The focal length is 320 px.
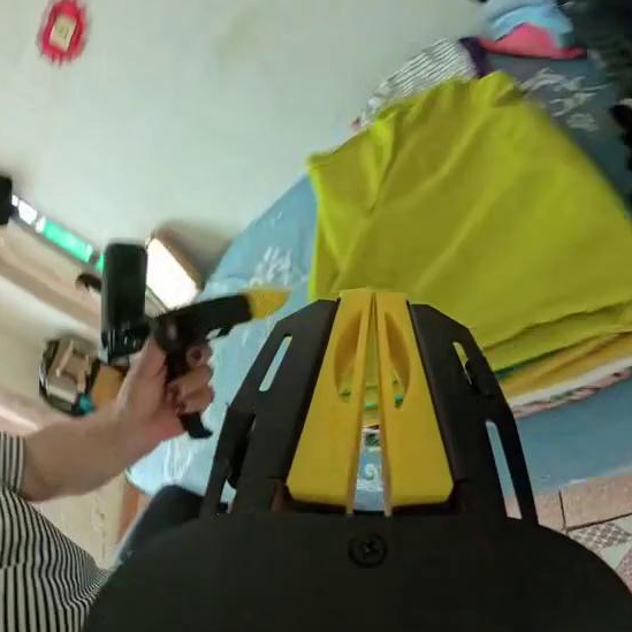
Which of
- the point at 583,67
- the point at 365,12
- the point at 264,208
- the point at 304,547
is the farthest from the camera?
the point at 264,208

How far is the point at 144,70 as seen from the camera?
33.44 inches

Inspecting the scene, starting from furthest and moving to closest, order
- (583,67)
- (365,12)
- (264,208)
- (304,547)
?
(264,208) > (365,12) > (583,67) > (304,547)

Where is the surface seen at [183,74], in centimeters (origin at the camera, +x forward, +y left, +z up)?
(86.7, 48.0, 79.2)

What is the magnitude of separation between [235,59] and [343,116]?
0.410 metres

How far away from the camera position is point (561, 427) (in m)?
0.243

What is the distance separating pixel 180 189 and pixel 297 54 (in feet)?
2.396

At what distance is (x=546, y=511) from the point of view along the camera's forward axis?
57.0 cm

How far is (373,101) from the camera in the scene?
2.424 ft

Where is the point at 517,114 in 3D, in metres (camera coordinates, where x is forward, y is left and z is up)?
(0.258, -0.209, 0.218)

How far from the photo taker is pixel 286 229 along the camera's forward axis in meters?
1.030

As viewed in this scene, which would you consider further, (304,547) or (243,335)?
(243,335)

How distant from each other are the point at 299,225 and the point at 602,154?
0.809m

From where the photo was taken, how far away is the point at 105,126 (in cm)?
102.0

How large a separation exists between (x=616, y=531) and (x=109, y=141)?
204.1 cm

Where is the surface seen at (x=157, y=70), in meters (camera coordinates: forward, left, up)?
(0.853, 0.582, 0.813)

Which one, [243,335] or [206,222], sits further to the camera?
[206,222]

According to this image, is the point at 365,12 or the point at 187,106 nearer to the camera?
the point at 365,12

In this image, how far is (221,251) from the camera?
5.049 ft

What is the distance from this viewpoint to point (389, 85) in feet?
2.343

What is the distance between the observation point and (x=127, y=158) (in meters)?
1.144

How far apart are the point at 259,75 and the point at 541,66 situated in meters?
0.823

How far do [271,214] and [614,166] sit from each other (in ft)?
3.666
